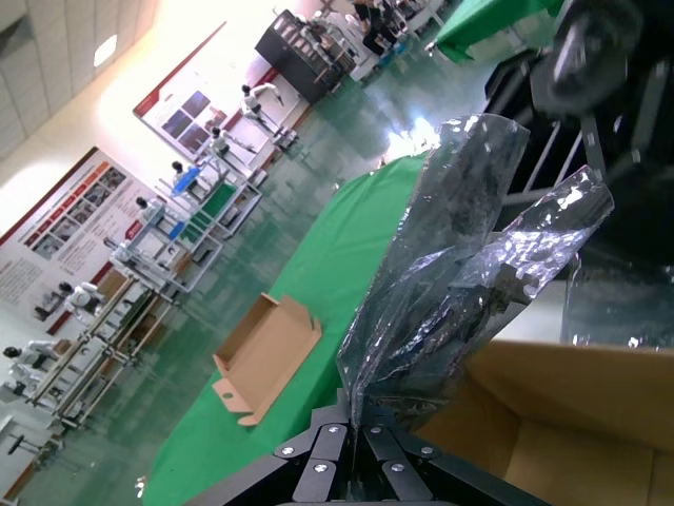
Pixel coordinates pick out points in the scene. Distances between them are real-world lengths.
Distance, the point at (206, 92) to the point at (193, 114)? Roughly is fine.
It's about 0.5 metres.
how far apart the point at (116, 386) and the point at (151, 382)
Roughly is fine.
Somewhere around 1.5 metres.
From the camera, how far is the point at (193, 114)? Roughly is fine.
7.5 metres or so.
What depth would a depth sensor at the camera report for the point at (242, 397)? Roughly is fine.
Looks like 1.0 metres.
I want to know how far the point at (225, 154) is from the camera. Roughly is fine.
Its depth is about 7.3 metres.
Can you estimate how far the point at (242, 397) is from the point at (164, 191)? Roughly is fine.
Around 7.0 metres, point to point.
